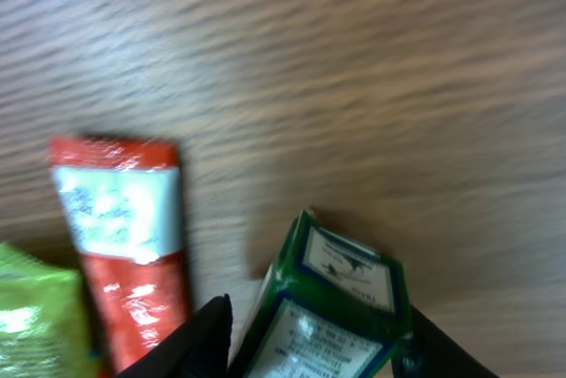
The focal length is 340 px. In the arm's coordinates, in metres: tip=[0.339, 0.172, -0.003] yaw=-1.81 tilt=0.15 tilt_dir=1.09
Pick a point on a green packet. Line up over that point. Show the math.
Green packet: at (328, 330)
Going straight down, the gripper lands at: (309, 312)
Error right in the picture ~ 0.007 m
Error up in the picture ~ 0.015 m (measured parallel to the ground, though from here the point appears below the landing spot)
Picture right, in the arm's axes = (cos(yaw), sin(yaw)) = (cos(-1.81), sin(-1.81)) = (-0.237, -0.972)
Picture up, in the arm's axes = (-sin(yaw), cos(yaw)) = (0.972, -0.237)
Move = error right * picture right + error up * picture up = 0.007 * (-0.237, -0.972) + 0.015 * (0.972, -0.237) = (0.013, -0.010) m
Target = tip + move = (0.339, 0.172) + (0.013, -0.010) = (0.352, 0.162) m
Distance to move = sqrt(0.013**2 + (-0.010)**2) = 0.016 m
Already lined up (within 0.02 m)? 0.016 < 0.02, so yes
